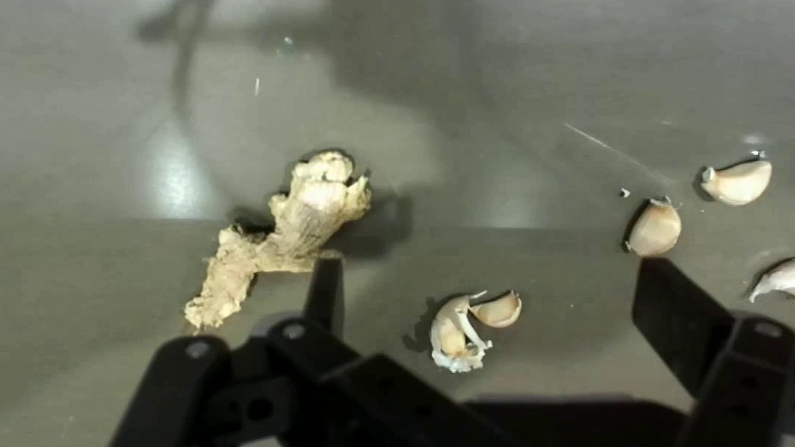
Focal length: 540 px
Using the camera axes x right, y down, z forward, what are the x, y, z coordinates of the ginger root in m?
[-0.039, 0.000, 0.231]
